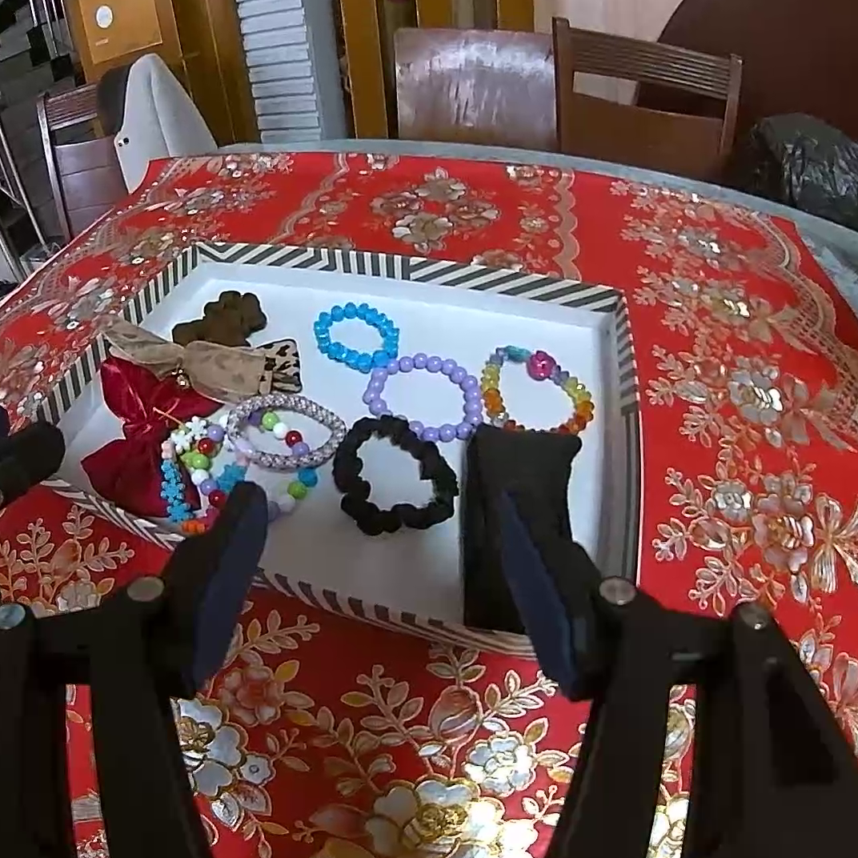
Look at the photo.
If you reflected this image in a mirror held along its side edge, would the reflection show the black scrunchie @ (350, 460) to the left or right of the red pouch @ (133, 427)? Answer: left
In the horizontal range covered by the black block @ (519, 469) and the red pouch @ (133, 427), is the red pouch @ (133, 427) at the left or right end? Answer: left
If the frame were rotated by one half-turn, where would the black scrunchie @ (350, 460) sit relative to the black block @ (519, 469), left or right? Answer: right
